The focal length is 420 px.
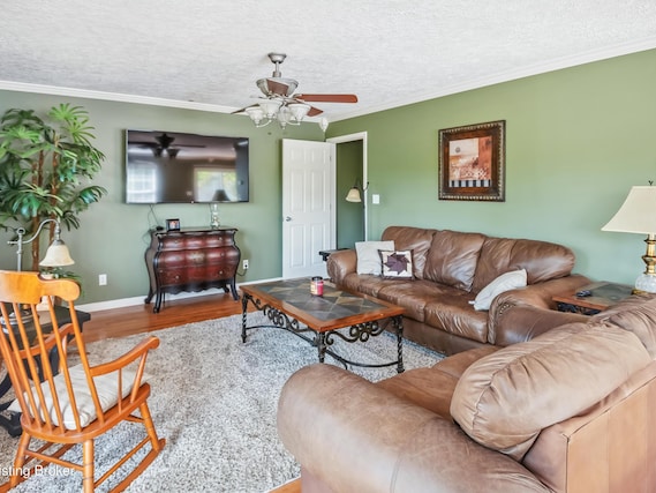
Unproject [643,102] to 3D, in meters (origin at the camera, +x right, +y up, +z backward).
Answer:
(2.29, 1.04, -3.14)

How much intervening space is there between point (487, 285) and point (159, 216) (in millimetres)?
3712

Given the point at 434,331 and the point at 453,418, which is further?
the point at 434,331

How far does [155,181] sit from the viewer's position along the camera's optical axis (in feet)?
15.7

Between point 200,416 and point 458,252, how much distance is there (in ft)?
9.00

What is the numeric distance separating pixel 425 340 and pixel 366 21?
7.86 feet

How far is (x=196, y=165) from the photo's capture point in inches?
199

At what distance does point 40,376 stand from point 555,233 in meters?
3.93

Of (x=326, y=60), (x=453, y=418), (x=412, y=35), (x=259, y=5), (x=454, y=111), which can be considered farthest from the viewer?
(x=454, y=111)

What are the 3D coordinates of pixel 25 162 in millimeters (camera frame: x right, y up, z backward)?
(-2991, 832, -4065)

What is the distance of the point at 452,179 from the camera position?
447cm

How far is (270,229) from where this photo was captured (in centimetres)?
590

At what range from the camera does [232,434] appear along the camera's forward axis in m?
2.23

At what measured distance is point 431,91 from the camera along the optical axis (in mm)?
4522

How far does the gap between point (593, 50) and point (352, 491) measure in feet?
11.8

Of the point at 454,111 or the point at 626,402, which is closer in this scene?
the point at 626,402

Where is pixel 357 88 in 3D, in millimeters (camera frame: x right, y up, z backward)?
(305, 1632, -4369)

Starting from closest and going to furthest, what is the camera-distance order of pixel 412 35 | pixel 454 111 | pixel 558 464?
1. pixel 558 464
2. pixel 412 35
3. pixel 454 111

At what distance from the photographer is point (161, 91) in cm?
447

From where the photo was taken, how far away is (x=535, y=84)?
12.3ft

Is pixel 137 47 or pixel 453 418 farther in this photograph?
pixel 137 47

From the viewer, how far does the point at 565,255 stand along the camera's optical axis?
335 centimetres

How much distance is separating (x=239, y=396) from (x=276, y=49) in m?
2.49
